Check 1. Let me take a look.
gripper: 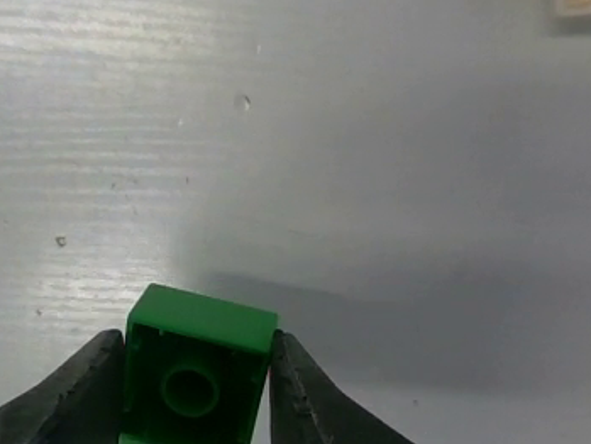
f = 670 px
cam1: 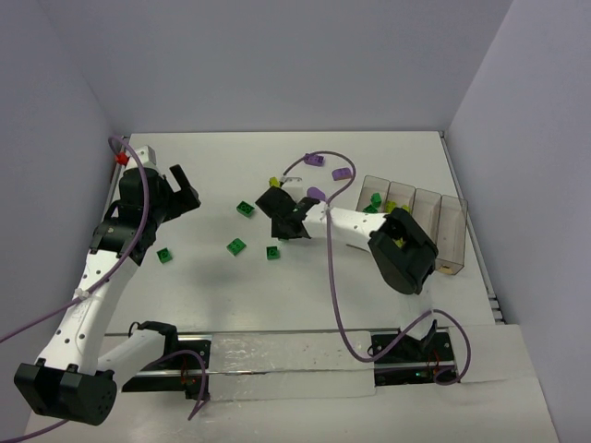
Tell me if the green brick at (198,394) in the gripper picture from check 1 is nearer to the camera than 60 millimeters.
No.
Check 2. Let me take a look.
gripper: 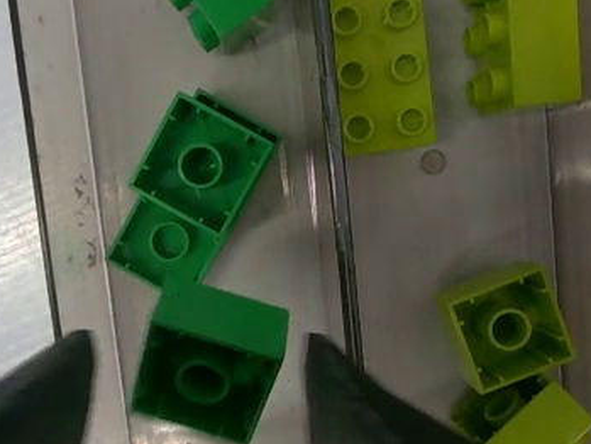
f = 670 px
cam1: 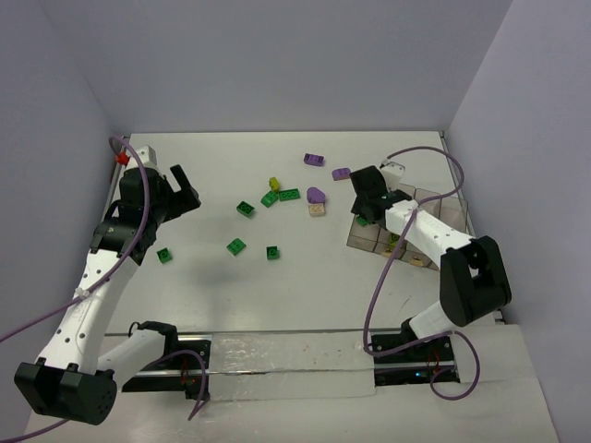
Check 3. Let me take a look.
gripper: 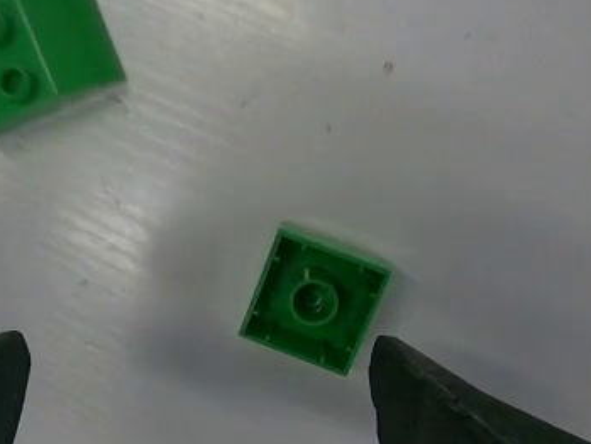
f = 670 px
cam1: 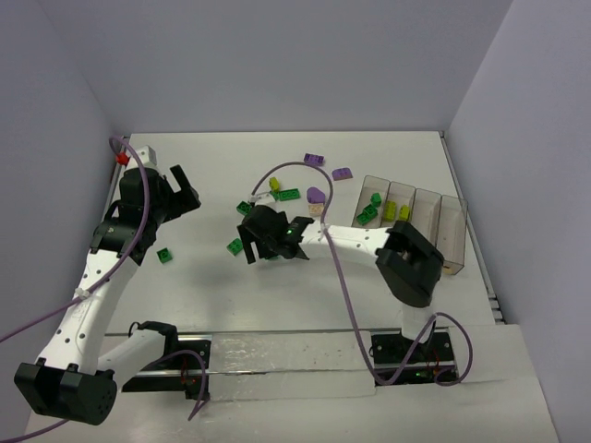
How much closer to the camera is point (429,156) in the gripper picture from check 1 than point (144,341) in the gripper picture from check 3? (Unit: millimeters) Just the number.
28
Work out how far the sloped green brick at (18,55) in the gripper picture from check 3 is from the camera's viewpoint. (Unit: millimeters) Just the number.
175
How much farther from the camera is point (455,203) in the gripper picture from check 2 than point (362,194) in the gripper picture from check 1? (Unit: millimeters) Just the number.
57
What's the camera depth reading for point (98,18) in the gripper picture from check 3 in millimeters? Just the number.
188
